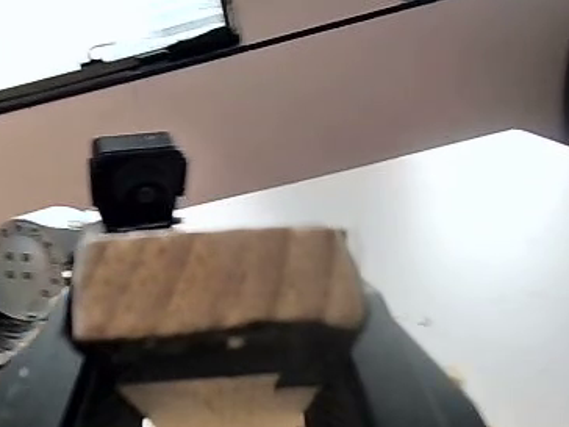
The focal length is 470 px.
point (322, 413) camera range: 3.2 in
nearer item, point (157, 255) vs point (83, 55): Point (157, 255)
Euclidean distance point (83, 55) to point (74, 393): 64.4 in
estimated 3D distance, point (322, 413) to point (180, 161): 6.3 in
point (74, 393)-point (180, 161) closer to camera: Point (74, 393)
